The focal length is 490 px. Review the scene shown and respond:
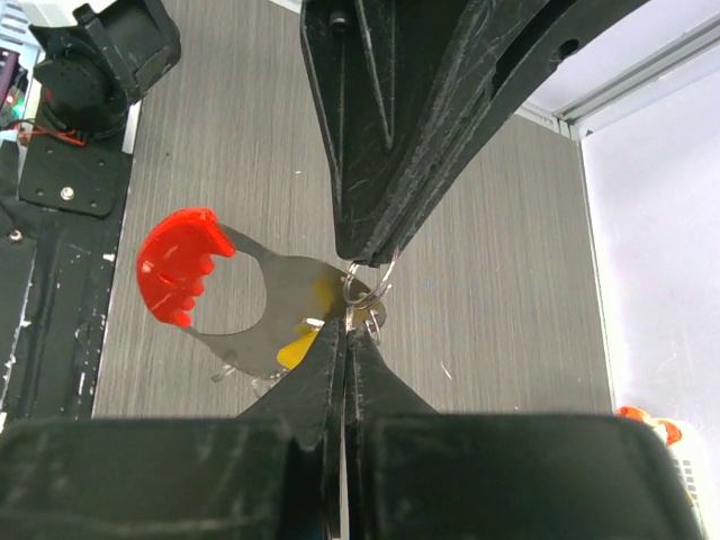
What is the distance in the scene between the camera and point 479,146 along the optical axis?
13.9 centimetres

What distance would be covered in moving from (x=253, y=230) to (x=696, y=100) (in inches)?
27.60

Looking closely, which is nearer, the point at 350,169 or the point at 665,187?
the point at 350,169

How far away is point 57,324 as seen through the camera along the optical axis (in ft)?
1.27

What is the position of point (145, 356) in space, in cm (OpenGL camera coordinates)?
(-18.5, -7.5, -41.7)

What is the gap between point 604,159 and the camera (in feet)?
2.82

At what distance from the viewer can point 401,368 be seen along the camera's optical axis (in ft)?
1.82

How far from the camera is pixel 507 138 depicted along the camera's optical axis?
0.77 metres

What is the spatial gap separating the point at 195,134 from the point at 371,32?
405 millimetres

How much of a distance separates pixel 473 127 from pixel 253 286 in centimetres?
38.2

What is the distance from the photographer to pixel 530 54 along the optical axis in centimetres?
12.4

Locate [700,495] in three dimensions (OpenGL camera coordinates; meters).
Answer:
(0.447, -0.296, -0.632)

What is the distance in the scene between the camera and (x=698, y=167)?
2.372ft

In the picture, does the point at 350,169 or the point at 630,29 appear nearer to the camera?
the point at 350,169

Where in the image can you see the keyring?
[298,348]

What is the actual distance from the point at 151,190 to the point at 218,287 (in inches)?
4.34

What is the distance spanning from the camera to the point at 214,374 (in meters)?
0.44

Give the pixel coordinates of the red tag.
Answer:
(176, 264)

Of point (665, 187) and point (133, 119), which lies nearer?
point (133, 119)
